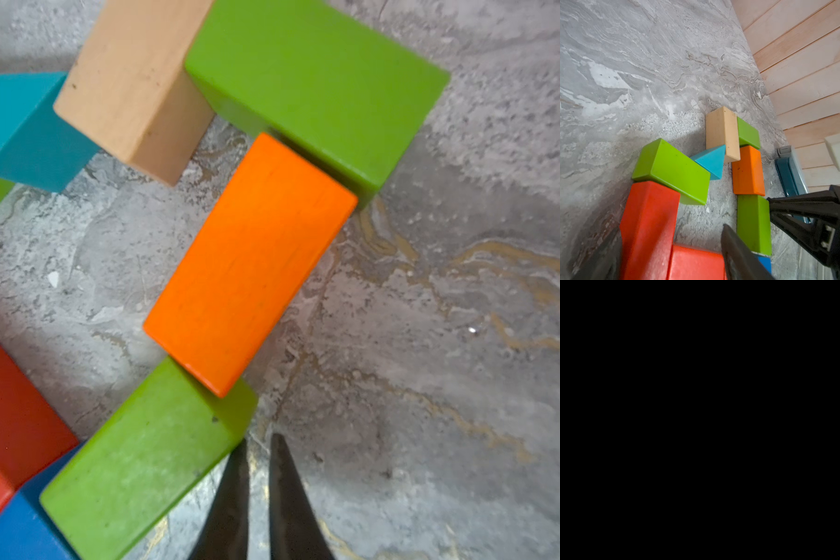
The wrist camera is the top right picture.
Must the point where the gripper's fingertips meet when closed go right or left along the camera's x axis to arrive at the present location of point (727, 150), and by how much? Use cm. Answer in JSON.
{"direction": "right", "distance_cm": 4.5}

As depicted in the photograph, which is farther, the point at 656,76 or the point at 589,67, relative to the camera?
the point at 656,76

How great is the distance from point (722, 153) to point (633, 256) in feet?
0.390

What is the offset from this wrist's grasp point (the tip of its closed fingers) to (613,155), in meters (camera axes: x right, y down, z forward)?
(-0.049, -0.041, 0.017)

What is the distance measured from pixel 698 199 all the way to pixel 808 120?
1.662 ft

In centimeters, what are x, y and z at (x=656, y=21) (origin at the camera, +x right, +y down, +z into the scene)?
(-5.3, -13.4, 18.5)

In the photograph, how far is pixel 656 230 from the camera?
0.093 m

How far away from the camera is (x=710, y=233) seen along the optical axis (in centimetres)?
17.1

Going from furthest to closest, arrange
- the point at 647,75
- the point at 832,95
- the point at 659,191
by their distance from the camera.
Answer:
the point at 832,95 → the point at 647,75 → the point at 659,191

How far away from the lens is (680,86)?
0.188 meters

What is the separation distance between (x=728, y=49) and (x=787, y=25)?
225 mm

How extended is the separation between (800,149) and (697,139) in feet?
1.587

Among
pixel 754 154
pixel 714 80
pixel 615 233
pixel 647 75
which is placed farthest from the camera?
pixel 714 80

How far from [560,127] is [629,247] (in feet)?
0.271

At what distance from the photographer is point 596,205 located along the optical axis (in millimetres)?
94

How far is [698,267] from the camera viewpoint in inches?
4.46

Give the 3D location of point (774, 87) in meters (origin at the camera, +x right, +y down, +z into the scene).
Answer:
(0.215, -0.144, 0.518)

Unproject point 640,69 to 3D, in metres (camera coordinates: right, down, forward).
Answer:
(-0.060, -0.065, 0.148)

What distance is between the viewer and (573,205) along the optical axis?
0.276 ft

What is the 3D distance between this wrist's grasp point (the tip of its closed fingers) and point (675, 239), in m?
0.053

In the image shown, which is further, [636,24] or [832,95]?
[832,95]

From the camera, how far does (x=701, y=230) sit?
162 millimetres

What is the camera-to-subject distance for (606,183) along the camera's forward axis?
0.334ft

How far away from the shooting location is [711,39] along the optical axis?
0.281 meters

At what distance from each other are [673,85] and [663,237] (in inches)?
5.74

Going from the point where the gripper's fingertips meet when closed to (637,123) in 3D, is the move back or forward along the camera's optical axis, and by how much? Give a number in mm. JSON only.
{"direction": "forward", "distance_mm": 40}

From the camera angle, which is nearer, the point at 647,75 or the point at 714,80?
the point at 647,75
